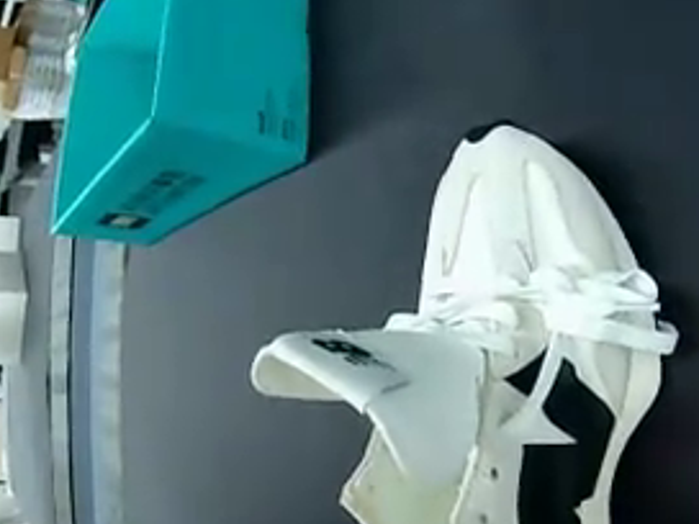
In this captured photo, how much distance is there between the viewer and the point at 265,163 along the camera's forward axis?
1.475ft

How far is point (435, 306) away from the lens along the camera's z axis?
0.758 ft

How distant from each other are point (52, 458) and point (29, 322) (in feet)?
2.002

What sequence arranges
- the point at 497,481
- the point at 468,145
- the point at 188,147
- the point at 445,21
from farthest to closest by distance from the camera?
the point at 188,147
the point at 445,21
the point at 468,145
the point at 497,481

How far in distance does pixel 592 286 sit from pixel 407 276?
0.164 m

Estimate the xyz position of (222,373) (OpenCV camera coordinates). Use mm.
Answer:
(-126, 110, 517)

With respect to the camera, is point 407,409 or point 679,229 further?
point 679,229

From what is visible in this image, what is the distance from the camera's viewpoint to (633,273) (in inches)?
8.02

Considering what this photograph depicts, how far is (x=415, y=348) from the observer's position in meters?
0.181

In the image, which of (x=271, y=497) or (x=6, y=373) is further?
(x=6, y=373)

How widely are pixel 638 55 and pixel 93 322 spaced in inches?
38.05

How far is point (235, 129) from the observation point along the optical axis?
1.321ft

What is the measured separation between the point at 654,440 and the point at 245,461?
0.366m

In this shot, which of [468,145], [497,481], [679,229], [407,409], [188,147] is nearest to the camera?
[407,409]

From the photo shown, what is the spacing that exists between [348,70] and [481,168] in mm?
219

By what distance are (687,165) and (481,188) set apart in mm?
105

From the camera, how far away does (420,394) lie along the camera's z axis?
0.510 ft

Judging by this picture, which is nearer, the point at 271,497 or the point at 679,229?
the point at 679,229

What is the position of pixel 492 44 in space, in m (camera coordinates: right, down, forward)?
(0.092, -0.142, 0.321)

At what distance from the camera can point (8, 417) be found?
6.426ft

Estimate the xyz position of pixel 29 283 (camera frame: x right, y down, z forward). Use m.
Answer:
(-1.114, 0.032, 1.664)

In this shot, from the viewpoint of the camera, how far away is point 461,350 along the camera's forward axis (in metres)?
0.193

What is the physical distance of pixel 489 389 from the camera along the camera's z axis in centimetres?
19.1
